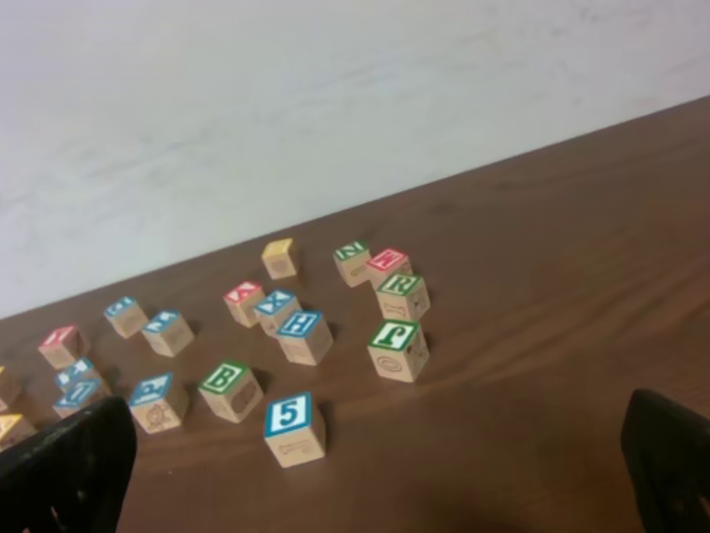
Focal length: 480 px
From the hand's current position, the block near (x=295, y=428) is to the left.
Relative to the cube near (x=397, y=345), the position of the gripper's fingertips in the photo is lower.
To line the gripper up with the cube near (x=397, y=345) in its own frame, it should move 16 mm right and 114 mm down.
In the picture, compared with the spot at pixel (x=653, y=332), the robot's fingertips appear lower.
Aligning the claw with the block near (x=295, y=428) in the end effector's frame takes 47 mm left and 139 mm down.
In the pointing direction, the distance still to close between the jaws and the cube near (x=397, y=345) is 201 mm.
